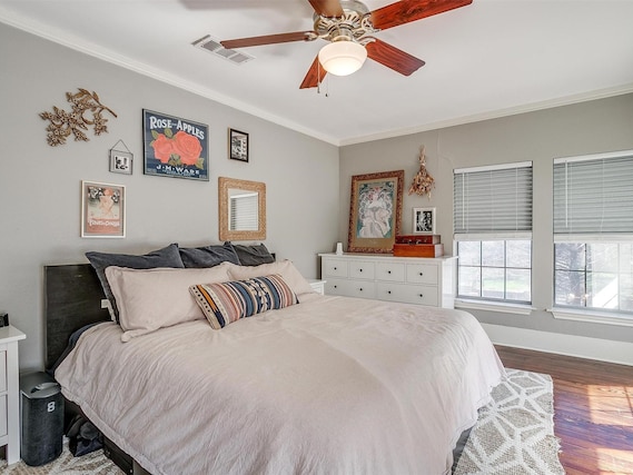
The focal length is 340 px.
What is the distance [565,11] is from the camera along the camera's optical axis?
2.06 m

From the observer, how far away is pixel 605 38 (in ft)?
7.71

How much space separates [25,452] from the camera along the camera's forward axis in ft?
5.91

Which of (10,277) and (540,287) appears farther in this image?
(540,287)

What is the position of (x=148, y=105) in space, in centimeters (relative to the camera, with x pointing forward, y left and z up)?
(270, 133, 105)

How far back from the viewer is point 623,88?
313cm

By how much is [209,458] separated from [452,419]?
99 cm

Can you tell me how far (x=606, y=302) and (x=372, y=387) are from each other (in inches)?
135

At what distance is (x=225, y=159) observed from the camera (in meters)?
3.30

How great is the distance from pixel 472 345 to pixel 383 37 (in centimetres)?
204

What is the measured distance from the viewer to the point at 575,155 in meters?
3.40

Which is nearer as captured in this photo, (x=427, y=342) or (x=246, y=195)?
(x=427, y=342)

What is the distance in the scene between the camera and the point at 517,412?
237cm

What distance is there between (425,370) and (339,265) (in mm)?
2871

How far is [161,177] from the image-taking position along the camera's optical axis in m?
2.79

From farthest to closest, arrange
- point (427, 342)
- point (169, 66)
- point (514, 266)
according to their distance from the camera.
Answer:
1. point (514, 266)
2. point (169, 66)
3. point (427, 342)

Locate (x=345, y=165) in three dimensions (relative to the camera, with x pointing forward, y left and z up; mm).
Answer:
(4887, -406, 1025)

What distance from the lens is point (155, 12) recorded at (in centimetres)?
201

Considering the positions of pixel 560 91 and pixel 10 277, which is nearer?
pixel 10 277

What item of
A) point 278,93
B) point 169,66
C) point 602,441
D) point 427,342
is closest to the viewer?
point 427,342

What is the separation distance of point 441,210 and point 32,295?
3.91m

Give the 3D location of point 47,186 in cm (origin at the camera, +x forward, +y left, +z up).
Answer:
(218, 173, 33)

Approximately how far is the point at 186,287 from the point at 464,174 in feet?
11.0
